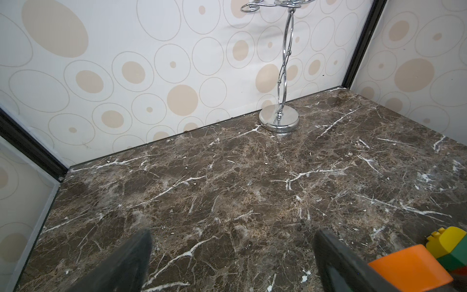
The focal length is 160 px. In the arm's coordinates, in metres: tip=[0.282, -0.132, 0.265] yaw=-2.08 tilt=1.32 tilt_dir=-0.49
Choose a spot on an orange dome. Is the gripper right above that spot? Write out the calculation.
Orange dome: at (409, 268)
Spot straight below the gripper: below the image
Gap right in the image ≈ 0.181 m
Gap up in the image ≈ 0.012 m
Image right, in the arm's axes = (cos(yaw), sin(yaw)) = (cos(-2.08), sin(-2.08)) = (-0.487, -0.873)
Image up, in the arm's axes = (-sin(yaw), cos(yaw)) = (0.873, -0.487)
Move = gap right × image right + gap up × image up = 0.181 × (-0.487, -0.873) + 0.012 × (0.873, -0.487) = (-0.078, -0.164) m
New position = tip + move = (0.282, -0.132) + (-0.078, -0.164) = (0.204, -0.296) m
Length of the move = √((-0.078)² + (-0.164)²) = 0.182 m
Lined up (within 0.02 m)? 0.182 ≥ 0.02, so no
